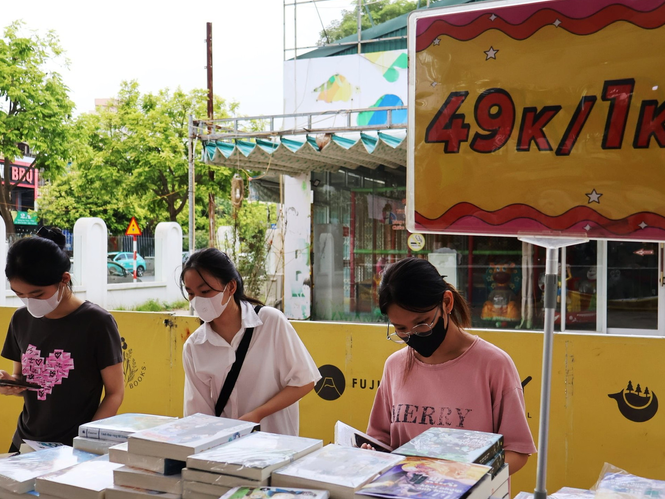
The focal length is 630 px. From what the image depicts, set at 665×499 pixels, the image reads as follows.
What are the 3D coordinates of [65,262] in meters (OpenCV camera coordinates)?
(-1.25, 0.06, 2.99)

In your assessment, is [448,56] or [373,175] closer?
[448,56]

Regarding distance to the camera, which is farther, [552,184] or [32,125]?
[32,125]

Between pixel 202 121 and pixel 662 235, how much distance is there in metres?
9.88

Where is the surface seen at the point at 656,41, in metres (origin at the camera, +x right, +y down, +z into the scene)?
(0.72, -0.46, 1.41)

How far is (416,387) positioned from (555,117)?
49.6 inches

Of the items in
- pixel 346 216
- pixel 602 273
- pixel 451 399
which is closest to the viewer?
pixel 451 399

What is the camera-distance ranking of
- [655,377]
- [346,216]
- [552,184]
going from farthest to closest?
1. [346,216]
2. [655,377]
3. [552,184]

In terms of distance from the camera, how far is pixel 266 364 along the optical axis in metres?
2.85

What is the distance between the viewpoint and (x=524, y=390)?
4.02 m

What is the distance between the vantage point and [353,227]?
39.4 feet

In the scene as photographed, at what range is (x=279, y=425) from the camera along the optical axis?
9.46 ft

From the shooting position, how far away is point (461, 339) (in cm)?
242

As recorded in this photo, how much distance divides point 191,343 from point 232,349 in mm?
220

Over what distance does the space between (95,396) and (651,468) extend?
3138mm

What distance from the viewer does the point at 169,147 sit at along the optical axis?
25906mm

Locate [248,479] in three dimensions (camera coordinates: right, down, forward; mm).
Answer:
(-202, 556, 1522)

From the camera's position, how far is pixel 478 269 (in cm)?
1093

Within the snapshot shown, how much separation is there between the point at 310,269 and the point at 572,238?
10.9 metres

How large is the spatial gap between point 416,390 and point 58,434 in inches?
64.0

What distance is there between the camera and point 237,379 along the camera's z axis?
9.30 ft

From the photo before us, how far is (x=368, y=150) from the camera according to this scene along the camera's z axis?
9.65 meters
